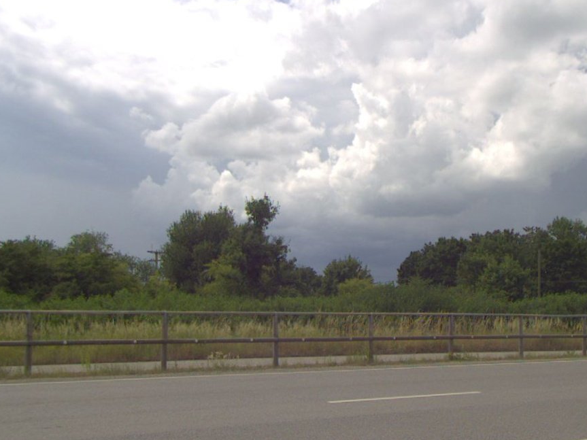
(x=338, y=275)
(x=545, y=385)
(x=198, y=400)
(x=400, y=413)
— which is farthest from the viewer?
(x=338, y=275)

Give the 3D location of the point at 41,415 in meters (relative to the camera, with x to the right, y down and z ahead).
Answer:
(-2.98, 2.22, 7.75)

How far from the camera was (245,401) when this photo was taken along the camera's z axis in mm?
8967

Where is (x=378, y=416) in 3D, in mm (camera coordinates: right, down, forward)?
(1076, 2377, 8239)

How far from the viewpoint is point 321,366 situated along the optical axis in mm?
13564

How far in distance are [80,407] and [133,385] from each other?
2049 mm

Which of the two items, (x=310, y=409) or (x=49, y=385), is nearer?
(x=310, y=409)

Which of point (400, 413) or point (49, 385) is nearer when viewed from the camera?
point (400, 413)

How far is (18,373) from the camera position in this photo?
1139 centimetres

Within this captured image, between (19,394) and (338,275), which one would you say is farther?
(338,275)

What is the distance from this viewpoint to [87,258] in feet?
126

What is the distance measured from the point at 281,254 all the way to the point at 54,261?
13802mm

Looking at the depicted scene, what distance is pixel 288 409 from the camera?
8.27 meters

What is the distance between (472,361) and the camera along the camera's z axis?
14938 millimetres

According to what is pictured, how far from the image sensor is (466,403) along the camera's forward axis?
905 cm

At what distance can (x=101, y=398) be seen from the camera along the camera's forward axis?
9.02m

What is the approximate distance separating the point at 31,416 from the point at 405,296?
23.0 meters

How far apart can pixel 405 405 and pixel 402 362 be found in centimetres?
599

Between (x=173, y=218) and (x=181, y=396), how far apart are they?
178ft

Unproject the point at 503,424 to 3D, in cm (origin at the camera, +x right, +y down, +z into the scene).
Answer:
(247, 230, 764)

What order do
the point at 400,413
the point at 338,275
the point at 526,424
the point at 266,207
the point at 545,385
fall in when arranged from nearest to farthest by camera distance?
the point at 526,424, the point at 400,413, the point at 545,385, the point at 266,207, the point at 338,275

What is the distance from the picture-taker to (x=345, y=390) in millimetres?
10219

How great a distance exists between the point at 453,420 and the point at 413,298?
2016 centimetres
